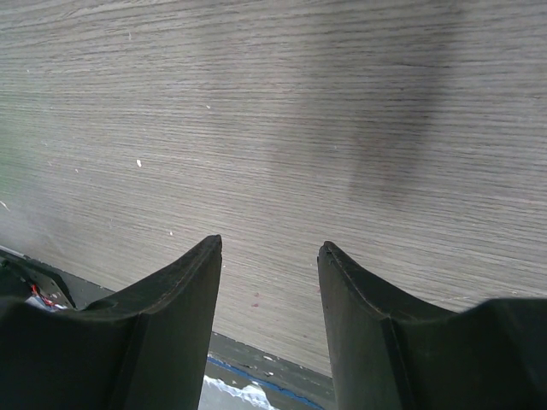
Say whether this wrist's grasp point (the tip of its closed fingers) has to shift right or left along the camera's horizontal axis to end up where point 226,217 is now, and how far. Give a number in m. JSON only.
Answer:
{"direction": "left", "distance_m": 0.028}

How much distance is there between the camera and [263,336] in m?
0.29

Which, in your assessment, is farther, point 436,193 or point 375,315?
point 436,193

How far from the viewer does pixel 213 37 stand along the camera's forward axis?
0.15m

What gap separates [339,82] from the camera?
137 millimetres

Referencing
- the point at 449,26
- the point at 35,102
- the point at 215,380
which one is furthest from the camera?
the point at 215,380

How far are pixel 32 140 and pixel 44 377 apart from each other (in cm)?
29.7

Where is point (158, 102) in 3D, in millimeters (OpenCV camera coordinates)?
(-65, -58, 187)

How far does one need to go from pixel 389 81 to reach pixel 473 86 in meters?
0.03

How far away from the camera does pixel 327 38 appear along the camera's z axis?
129 millimetres

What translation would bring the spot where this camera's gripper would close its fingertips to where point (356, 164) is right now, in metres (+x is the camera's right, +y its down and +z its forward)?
(0.041, -0.037, 0.006)

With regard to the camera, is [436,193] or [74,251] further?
[74,251]

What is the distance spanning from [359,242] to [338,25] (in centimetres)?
10.7

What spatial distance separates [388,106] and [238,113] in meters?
0.07

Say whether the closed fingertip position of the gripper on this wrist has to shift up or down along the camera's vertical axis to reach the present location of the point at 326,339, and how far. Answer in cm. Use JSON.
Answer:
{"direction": "down", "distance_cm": 8.4}

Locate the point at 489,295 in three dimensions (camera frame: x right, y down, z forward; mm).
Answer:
(106, 45, 164)

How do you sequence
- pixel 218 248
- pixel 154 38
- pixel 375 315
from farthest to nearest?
pixel 154 38 > pixel 218 248 > pixel 375 315

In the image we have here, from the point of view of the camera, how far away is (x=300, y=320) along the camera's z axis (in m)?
0.25

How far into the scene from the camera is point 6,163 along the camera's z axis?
31.9 cm

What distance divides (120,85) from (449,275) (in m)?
0.21

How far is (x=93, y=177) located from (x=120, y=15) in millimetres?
140

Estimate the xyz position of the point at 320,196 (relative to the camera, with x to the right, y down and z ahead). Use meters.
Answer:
(0.024, -0.004, 0.175)

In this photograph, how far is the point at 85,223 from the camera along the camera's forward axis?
318 mm

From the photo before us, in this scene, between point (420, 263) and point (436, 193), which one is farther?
point (420, 263)

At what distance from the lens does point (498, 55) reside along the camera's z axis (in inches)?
4.29

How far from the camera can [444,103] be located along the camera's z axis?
124mm

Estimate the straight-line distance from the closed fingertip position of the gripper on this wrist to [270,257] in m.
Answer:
0.08
